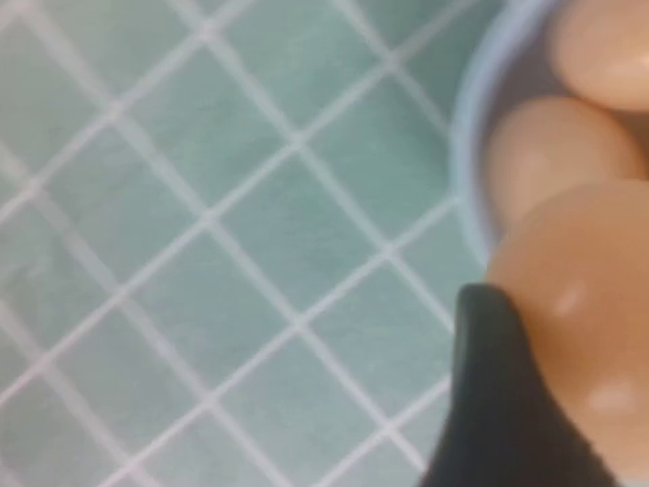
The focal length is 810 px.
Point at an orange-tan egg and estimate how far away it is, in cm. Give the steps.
Position in the image: (557, 144)
Opposite edges: (486, 174), (621, 127)
Apparent span = √((621 − 486)² + (174 − 127)²) = 143 px
Real span ≈ 3.8 cm
Distance = focal length × real span / apparent span = 810 × 3.8 / 143 = 21.5 cm
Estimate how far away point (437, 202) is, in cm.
26.8
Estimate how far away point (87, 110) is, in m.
0.279
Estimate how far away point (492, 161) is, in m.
0.231
